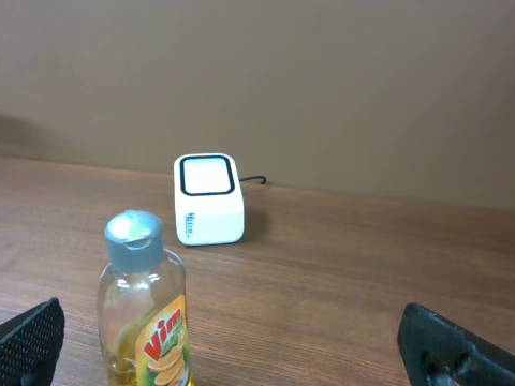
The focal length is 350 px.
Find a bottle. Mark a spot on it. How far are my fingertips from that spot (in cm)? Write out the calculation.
Where the fingertips would meet: at (230, 319), depth ≈ 9.5 cm
Bottle: at (141, 300), depth ≈ 19.9 cm
Forward = object depth - fingertip depth = 19.9 - 9.5 = 10.4 cm
Right of the fingertips ≈ -5.2 cm
Down from the fingertips ≈ 2.7 cm
Total distance = √(forward² + right² + down²) = √(10.4² + (-5.2)² + 2.7²) = 11.9 cm
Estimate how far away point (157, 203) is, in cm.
57.9
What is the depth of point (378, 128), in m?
0.558
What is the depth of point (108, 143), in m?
0.701
